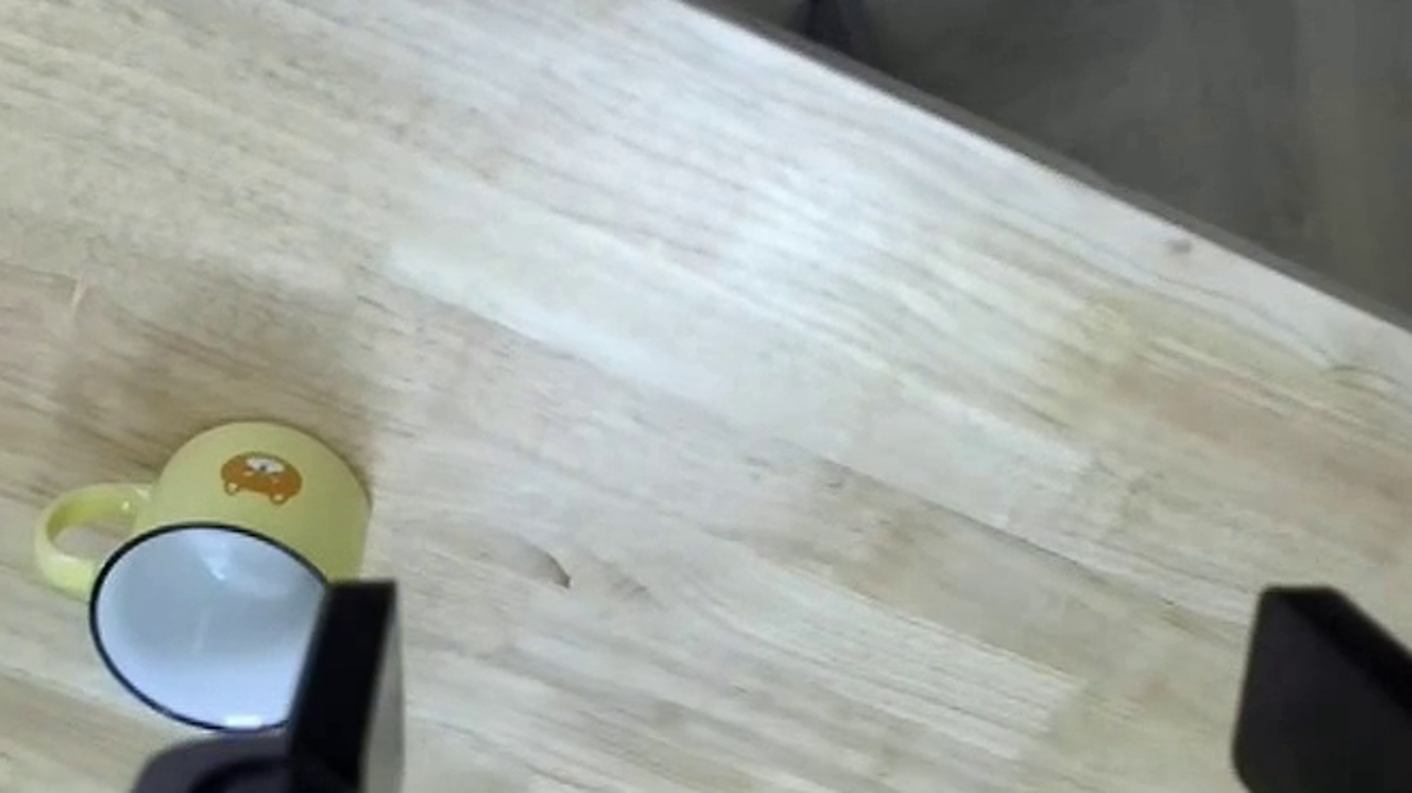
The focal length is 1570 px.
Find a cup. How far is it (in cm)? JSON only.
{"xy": [247, 518], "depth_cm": 55.3}
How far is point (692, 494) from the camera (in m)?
0.63
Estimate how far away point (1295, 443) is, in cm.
60.0
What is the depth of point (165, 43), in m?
0.54
